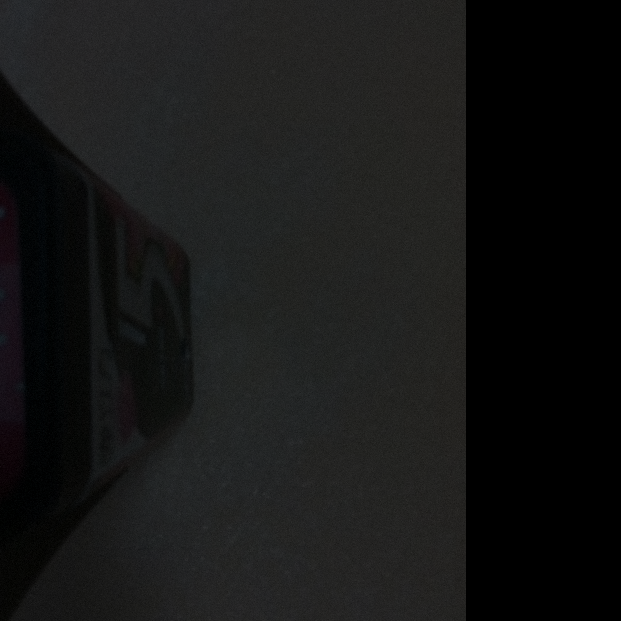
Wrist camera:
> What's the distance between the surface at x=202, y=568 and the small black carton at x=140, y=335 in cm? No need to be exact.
7
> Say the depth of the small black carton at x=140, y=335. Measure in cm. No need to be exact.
10
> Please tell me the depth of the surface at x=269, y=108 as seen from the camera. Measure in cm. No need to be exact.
13
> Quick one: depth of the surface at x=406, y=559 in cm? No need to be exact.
13
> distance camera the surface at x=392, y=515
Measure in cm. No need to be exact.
13
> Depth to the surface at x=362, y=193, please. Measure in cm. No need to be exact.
13
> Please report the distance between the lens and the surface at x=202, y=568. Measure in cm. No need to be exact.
14
